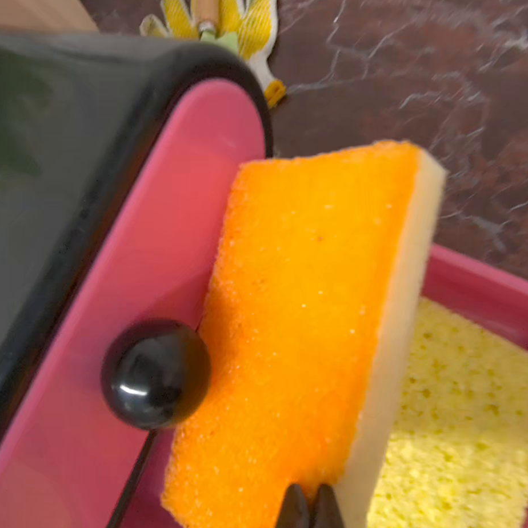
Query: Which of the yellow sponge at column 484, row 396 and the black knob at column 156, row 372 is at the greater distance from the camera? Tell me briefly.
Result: The yellow sponge.
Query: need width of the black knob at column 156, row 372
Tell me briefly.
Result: 2.9 centimeters or so.
